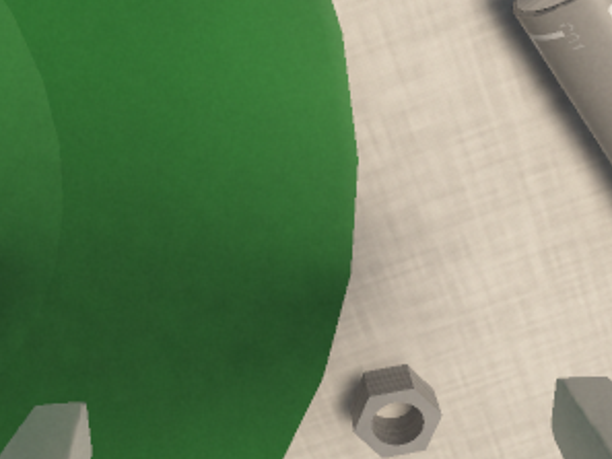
Depth reading at the nut at pixel (400, 427)? Reply in plain English.
=> The depth at the nut at pixel (400, 427) is 19.3 centimetres.
Guess how far the point at (417, 9) is from the lens. Reply in plain English.
=> Seen from the camera, the point at (417, 9) lies at a depth of 15.4 centimetres.
What distance is there between the nut at pixel (400, 427) and the point at (217, 215)? Reply in plain English.
=> Between the nut at pixel (400, 427) and the point at (217, 215), the distance is 6.8 centimetres.
Let me know how far beyond the point at (341, 248) the point at (479, 278) sits along the viewing direction. Reply in plain English.
=> The difference in camera distance, the point at (479, 278) minus the point at (341, 248), is 2.8 centimetres.
Any idea how far the point at (188, 250) is from the point at (89, 295)? Reply in plain English.
=> The straight-line distance between the point at (188, 250) and the point at (89, 295) is 2.4 centimetres.
